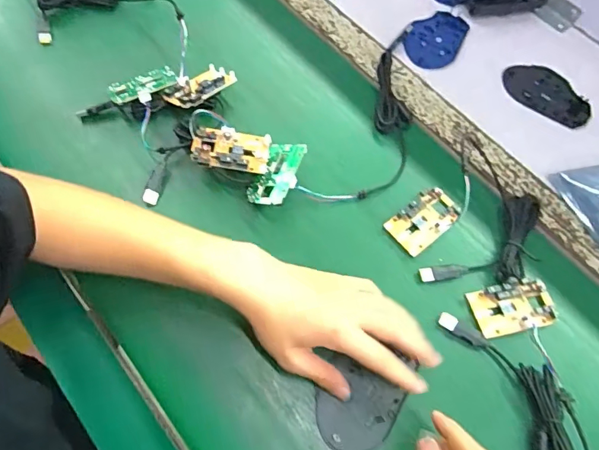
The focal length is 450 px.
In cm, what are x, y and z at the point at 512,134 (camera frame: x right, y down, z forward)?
(25.4, -10.9, 55.1)

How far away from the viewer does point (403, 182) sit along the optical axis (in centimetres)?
50.2

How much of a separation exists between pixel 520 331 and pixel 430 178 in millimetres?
177

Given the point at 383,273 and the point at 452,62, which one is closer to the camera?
the point at 383,273

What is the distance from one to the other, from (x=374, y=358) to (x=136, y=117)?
1.181ft

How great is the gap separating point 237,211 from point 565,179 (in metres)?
0.369

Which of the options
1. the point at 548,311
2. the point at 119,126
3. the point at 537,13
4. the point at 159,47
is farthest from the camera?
the point at 537,13

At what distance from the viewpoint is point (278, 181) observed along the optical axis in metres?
0.461

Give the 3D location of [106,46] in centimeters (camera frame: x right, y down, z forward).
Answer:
(-25.6, -23.7, 57.8)

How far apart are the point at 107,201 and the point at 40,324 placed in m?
0.132

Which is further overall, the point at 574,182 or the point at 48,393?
the point at 574,182

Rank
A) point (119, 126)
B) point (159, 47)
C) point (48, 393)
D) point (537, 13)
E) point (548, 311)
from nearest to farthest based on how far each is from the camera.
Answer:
1. point (48, 393)
2. point (548, 311)
3. point (119, 126)
4. point (159, 47)
5. point (537, 13)

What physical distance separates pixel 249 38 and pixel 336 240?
0.294m

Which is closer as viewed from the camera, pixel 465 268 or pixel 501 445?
pixel 501 445

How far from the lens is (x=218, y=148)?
0.470 metres

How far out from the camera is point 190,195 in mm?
483

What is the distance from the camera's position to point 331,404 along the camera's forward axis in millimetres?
407

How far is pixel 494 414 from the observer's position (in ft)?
1.395

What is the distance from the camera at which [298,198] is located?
48.0 cm

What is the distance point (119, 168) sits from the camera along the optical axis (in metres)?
0.508

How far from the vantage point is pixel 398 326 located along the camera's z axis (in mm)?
395

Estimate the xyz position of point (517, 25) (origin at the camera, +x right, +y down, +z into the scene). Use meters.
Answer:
(0.300, -0.275, 0.630)

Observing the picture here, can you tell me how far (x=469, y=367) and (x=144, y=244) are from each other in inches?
12.65
